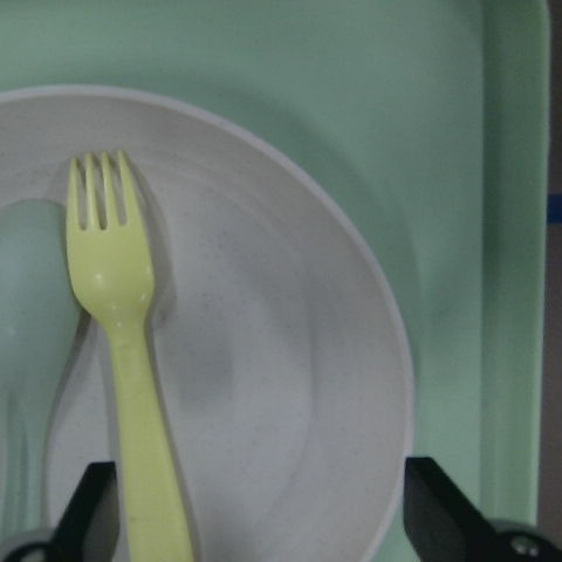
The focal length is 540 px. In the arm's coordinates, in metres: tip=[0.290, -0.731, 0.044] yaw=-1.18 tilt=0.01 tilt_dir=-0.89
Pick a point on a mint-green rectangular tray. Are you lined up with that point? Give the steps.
Mint-green rectangular tray: at (419, 96)
Spot straight below the gripper: (250, 432)
Offset right in the picture ≈ 0.057 m
Offset up in the picture ≈ 0.116 m
Picture right, in the arm's axes = (cos(yaw), sin(yaw)) = (cos(-1.18), sin(-1.18)) = (0.381, -0.925)
Picture up, in the arm's axes = (-sin(yaw), cos(yaw)) = (0.925, 0.381)
Move = offset right × picture right + offset up × picture up = 0.057 × (0.381, -0.925) + 0.116 × (0.925, 0.381) = (0.129, -0.009) m
Target = tip + move = (0.290, -0.731) + (0.129, -0.009) = (0.419, -0.740) m
Length of the move = √(0.129² + (-0.009)²) = 0.129 m
Lined up (within 0.02 m)? 0.129 ≥ 0.02, so no
